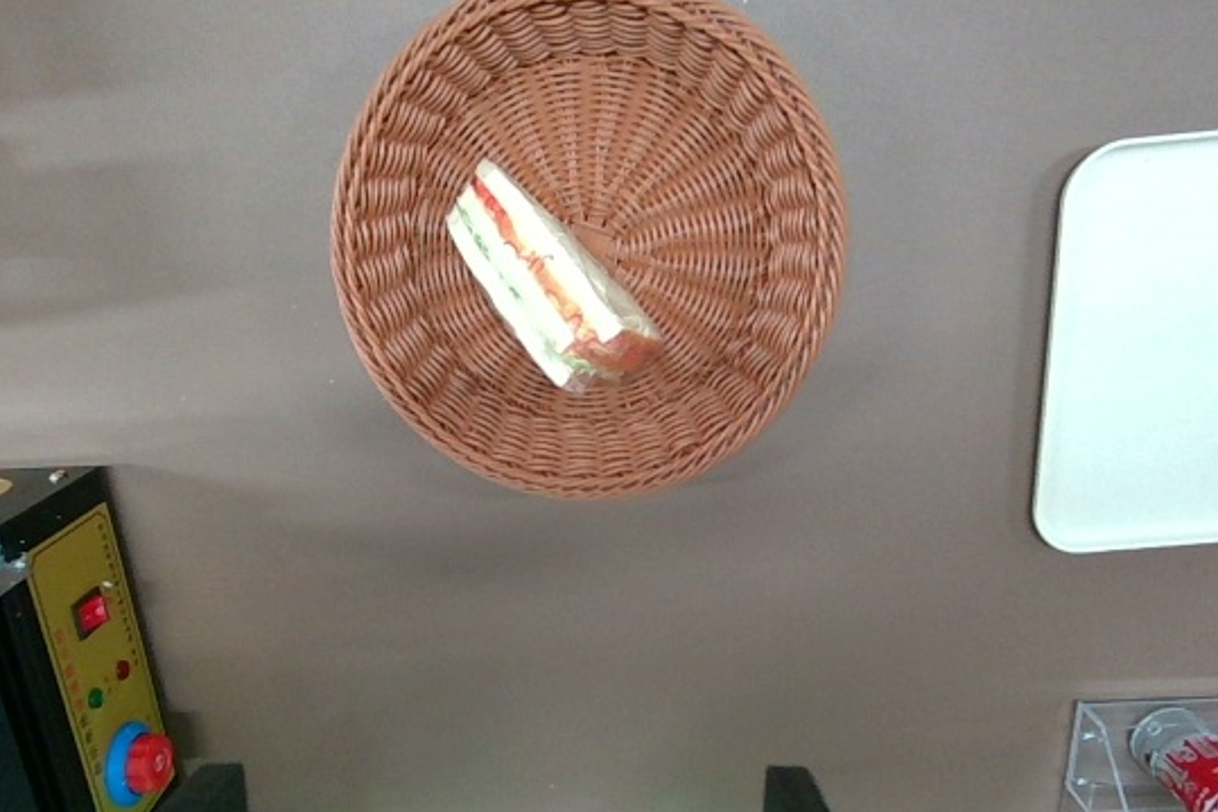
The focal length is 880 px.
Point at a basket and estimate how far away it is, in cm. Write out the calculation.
Position in the image: (742, 385)
Edges: (337, 295), (839, 169)
Span in the image = √((839 − 337)² + (295 − 169)²) = 518 px
Actual span ≈ 29.3 cm
Distance = focal length × actual span ÷ span in the image = 880 × 29.3 ÷ 518 = 49.8 cm
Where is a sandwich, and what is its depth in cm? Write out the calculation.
Position in the image: (545, 274)
Edges: (502, 317), (582, 246)
Span in the image = √((582 − 502)² + (317 − 246)²) = 107 px
Actual span ≈ 5.6 cm
Distance = focal length × actual span ÷ span in the image = 880 × 5.6 ÷ 107 = 46.1 cm
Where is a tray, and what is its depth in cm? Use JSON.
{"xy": [1171, 351], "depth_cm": 55.9}
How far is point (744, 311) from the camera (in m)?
0.547
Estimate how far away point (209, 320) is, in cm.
57.8
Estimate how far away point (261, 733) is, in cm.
69.2
